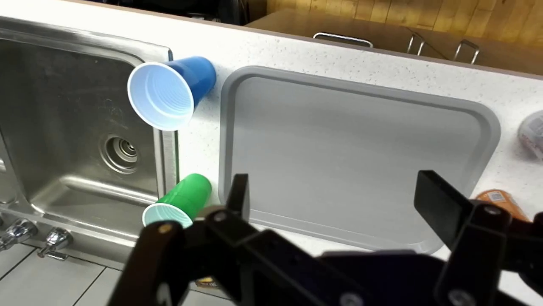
**500 mm wide hole, the grey tray at (331, 139) pass or not
[A] No [B] Yes**
B

